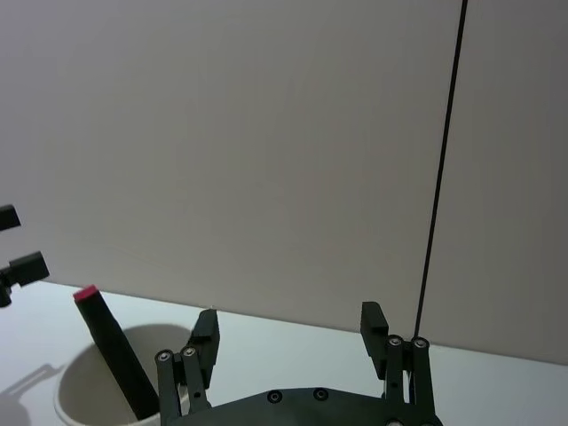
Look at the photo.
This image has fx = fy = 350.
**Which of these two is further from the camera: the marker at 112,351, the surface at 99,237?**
The surface at 99,237.

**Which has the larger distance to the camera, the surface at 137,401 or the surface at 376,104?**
The surface at 376,104.

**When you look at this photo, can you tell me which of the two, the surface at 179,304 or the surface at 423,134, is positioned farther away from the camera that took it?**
The surface at 179,304.

